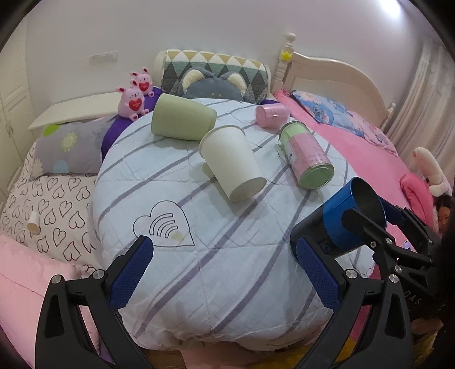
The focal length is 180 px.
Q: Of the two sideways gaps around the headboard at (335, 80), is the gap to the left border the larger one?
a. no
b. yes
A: b.
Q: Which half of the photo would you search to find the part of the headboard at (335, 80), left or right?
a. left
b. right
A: b.
